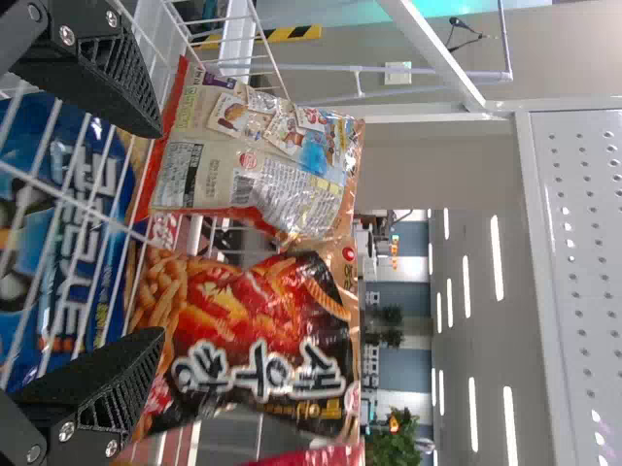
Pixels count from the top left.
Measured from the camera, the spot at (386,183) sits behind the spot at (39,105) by 1618 millimetres.
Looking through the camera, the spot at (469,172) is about 1774 millimetres away.
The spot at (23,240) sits 306 millimetres from the camera.
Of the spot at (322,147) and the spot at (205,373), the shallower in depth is the spot at (205,373).
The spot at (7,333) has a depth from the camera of 292 millimetres.
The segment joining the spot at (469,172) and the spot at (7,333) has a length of 1797 millimetres.
